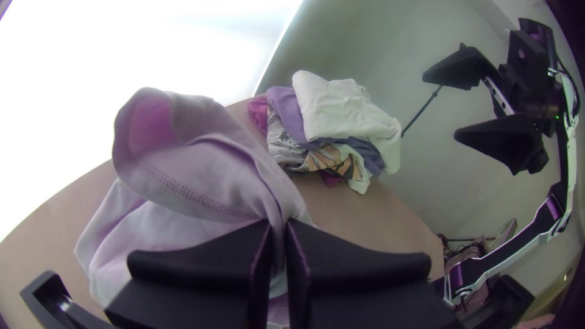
Question: Pick the nearer of point (370, 7) and point (252, 168). Reply in plain English.
Answer: Point (252, 168), by the look of it.

Question: If you stretched a string from point (442, 156) straight to point (370, 7), how long would it be in inches? Reply in plain English.
Answer: About 50.8 inches.

Question: Give an estimate of the distance between point (136, 293) and point (422, 94). Give it in inches. Reply in plain English.
Answer: Close to 66.9 inches.

Question: How far does point (422, 94) lie from the point of view of this shot in inches? Reply in plain English.
Answer: Roughly 47.3 inches from the viewpoint.

